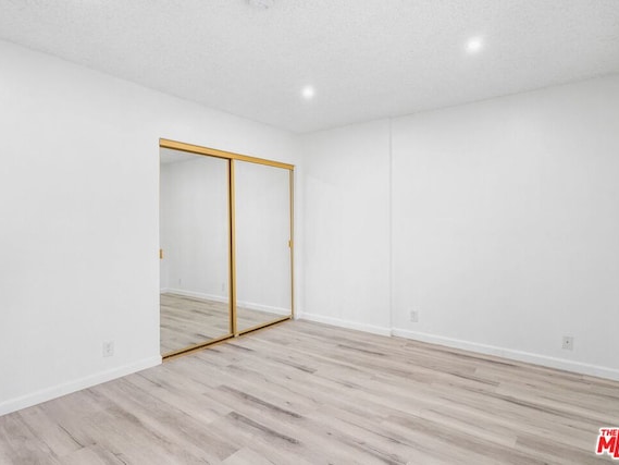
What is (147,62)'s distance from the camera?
110 inches

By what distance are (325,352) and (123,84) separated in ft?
10.5

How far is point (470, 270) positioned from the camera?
12.4ft

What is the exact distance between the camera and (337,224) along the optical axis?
4.71 metres

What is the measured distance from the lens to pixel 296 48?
2.59 meters

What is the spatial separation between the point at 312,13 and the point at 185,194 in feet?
7.51

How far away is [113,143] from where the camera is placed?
3.01 m

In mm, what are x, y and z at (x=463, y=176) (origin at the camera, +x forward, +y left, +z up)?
(3797, -1633, 588)

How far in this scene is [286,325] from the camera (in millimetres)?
4743

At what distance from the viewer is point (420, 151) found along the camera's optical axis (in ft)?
13.4

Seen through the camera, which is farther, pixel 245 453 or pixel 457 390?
pixel 457 390

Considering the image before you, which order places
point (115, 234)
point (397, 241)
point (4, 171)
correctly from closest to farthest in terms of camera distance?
point (4, 171) < point (115, 234) < point (397, 241)

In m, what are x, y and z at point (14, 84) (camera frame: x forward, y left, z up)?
(2.49, 2.12, 1.06)

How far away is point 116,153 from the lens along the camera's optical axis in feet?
9.96

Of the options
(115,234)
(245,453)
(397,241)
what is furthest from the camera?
(397,241)

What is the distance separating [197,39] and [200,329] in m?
2.90

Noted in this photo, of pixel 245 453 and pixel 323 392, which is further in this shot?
pixel 323 392

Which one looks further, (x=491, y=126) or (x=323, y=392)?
(x=491, y=126)

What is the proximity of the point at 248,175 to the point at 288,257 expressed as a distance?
4.36 feet

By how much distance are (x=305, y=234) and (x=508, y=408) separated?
3.15m

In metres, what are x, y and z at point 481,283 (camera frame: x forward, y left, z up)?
(3.70, -1.77, -0.53)

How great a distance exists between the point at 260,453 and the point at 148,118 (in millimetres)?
2918

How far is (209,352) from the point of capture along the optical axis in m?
3.67
